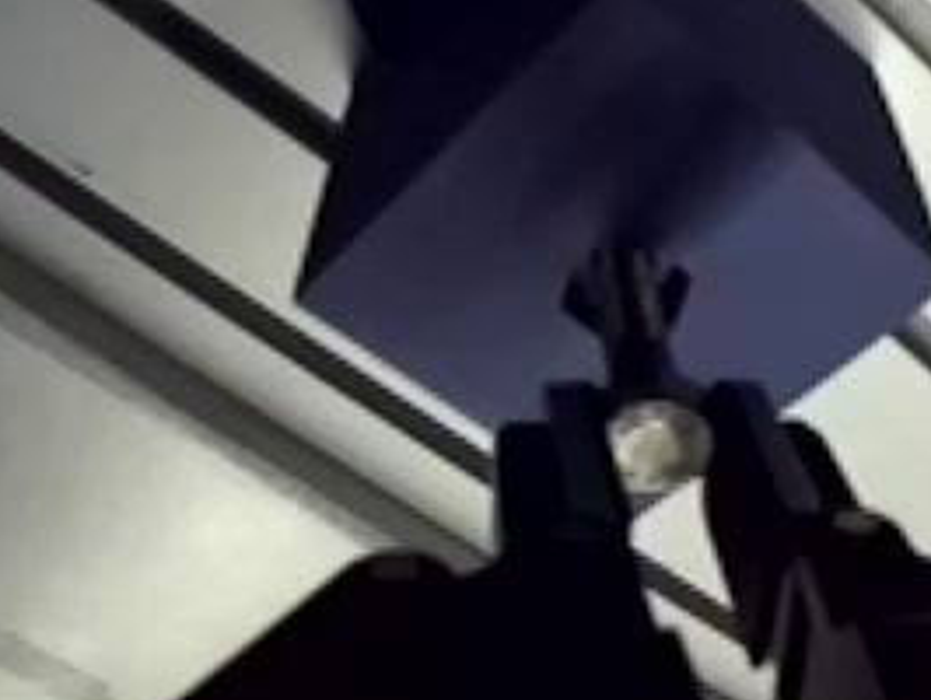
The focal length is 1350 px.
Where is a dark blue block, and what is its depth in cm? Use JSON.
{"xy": [607, 96], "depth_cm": 18.5}
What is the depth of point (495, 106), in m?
0.188
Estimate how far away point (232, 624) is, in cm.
36.3
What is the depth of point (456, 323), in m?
0.212
